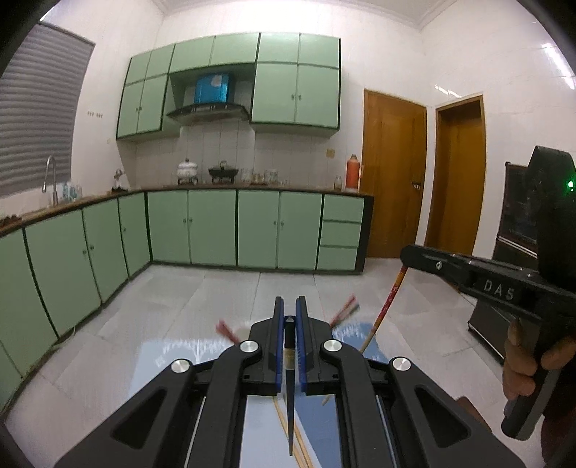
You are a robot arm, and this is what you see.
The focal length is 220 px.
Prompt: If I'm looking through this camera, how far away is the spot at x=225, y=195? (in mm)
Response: It's roughly 1857 mm from the lens.

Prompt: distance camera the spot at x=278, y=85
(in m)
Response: 1.691 m, roughly.

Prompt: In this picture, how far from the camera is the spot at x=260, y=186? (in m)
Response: The camera is 1.859 m from the spot at x=260, y=186.

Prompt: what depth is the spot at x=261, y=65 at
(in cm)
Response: About 162.5 cm.

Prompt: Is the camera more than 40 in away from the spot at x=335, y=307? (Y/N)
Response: Y

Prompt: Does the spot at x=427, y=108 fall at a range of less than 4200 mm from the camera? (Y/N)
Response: Y

